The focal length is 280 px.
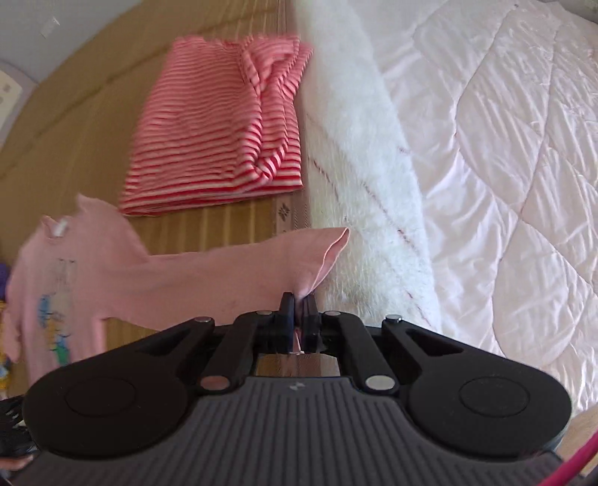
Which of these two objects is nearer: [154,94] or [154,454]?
[154,454]

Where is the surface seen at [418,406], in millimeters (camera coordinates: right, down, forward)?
(25, 34, 47)

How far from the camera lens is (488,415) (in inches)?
1.56

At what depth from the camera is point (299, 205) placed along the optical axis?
0.792 feet

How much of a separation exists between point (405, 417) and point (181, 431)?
4.4cm

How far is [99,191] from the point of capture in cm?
31.7

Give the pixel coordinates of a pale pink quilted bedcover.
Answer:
[504, 157]

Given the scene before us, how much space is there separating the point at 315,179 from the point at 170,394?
22.0cm

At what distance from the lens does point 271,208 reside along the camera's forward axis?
24.7 cm

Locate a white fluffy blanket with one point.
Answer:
(358, 164)

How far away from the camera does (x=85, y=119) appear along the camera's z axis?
423 millimetres

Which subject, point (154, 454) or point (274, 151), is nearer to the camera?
point (154, 454)

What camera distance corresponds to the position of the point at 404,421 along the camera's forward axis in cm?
4.4

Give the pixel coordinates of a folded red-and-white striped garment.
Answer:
[221, 126]

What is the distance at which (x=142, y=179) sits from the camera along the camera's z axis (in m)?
0.263

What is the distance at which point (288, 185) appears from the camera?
0.241 meters

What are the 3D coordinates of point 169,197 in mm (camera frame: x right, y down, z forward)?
(-129, -43, 253)

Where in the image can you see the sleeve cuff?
[321, 257]

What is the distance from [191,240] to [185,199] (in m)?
0.040

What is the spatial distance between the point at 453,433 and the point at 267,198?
0.233 m
